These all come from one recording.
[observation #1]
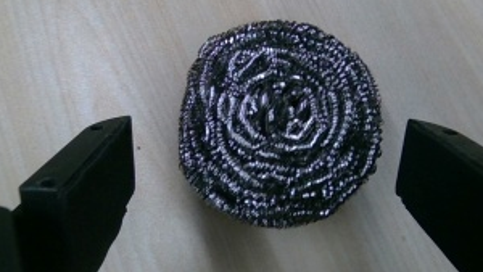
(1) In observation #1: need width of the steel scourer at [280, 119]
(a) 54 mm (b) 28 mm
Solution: (a)
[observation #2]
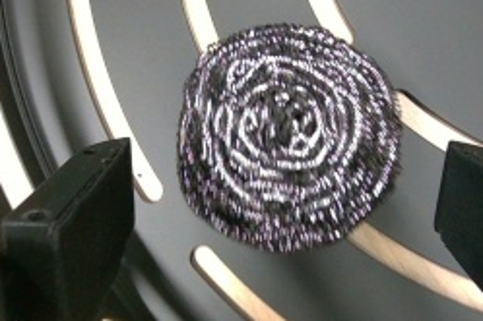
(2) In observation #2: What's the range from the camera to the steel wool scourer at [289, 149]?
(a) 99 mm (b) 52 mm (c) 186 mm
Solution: (a)
